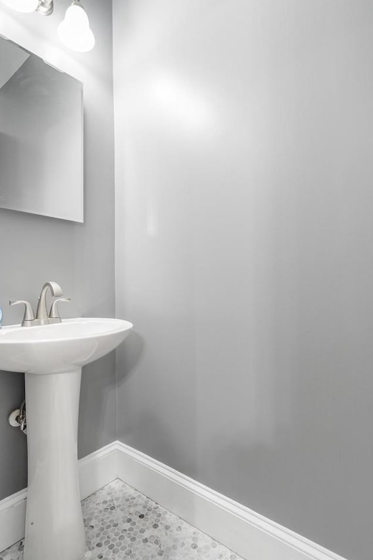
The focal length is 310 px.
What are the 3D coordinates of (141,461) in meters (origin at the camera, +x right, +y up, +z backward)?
(-0.20, -0.81, -1.36)

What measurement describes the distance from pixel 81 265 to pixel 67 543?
3.30ft

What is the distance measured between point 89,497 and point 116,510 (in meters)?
0.16

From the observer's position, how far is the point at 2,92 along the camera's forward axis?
1079 mm

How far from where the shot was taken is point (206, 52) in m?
1.18

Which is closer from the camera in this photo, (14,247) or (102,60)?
(14,247)

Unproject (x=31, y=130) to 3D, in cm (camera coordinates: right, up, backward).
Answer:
(-58, 56, -118)

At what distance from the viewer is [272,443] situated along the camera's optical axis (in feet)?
3.26

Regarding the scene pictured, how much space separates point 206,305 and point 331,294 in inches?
17.0

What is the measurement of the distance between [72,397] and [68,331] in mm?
236

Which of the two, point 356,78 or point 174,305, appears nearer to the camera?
point 356,78

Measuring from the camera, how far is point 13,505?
108 centimetres

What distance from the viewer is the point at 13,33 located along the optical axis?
1137 millimetres

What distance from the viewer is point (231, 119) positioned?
1.10 m

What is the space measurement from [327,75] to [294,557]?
4.71 feet

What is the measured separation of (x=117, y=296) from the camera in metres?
1.49

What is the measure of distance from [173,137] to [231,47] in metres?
0.35

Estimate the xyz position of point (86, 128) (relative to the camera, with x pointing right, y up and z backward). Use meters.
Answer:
(-0.44, 0.67, -1.38)

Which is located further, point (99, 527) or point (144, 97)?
point (144, 97)

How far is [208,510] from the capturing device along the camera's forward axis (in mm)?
1128

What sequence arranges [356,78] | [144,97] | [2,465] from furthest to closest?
[144,97]
[2,465]
[356,78]

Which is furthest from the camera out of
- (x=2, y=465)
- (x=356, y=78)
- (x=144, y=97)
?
(x=144, y=97)

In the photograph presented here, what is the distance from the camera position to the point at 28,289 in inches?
45.6
